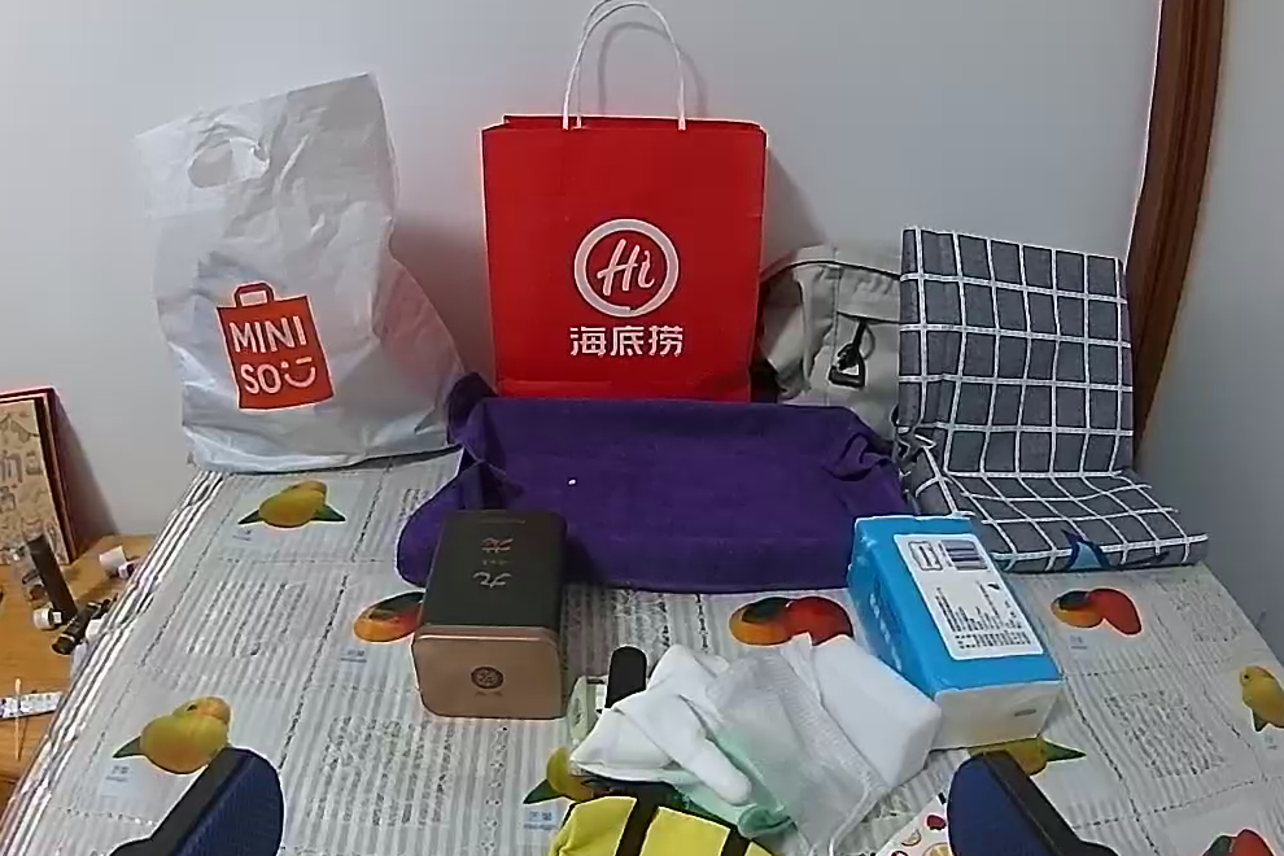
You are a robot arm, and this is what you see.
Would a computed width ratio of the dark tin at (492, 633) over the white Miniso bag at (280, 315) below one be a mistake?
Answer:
no
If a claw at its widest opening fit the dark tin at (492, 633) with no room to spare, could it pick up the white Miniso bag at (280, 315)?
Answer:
no
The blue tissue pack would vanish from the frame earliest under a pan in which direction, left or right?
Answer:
left
